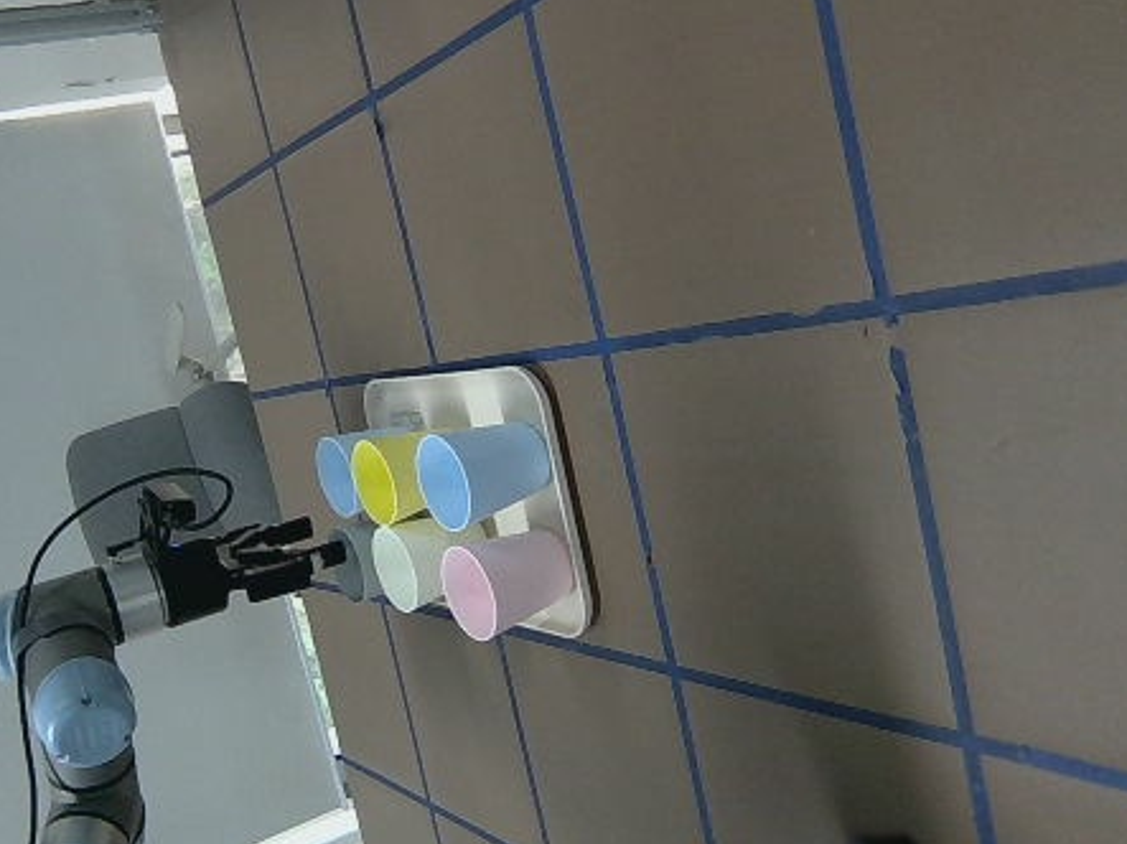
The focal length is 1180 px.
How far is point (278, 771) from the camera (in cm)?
259.6
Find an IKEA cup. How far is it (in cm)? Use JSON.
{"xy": [382, 461], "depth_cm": 97.9}
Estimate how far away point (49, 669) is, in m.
0.935
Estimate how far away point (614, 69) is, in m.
0.737
